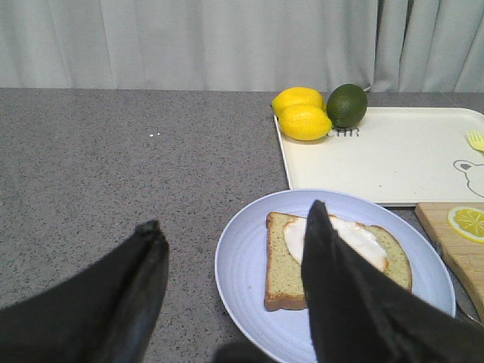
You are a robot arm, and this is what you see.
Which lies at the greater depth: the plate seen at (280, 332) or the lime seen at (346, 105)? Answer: Farther: the lime
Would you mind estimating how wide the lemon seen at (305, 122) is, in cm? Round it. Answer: Something like 6 centimetres.
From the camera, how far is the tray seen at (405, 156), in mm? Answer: Somewhere near 574 millimetres.
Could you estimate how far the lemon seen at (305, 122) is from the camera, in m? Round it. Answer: 0.57 metres from the camera.
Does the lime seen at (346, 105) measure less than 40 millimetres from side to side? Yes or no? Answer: No
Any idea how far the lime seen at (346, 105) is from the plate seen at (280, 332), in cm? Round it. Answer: Somewhere around 39 centimetres.
